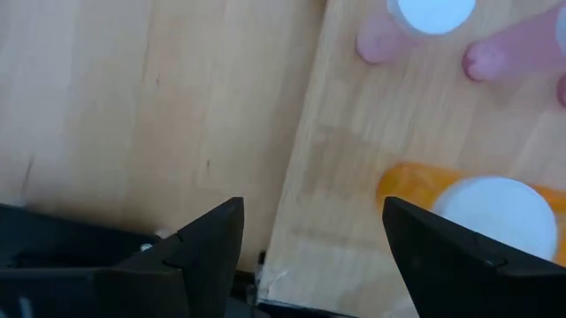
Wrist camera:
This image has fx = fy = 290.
pixel (285, 218) observed depth:
0.17 m
pixel (163, 178) camera range:
0.21 m
pixel (344, 107) range from camera:
0.16 m
pixel (69, 193) observed depth:
0.21 m
pixel (225, 98) depth estimate:
0.20 m
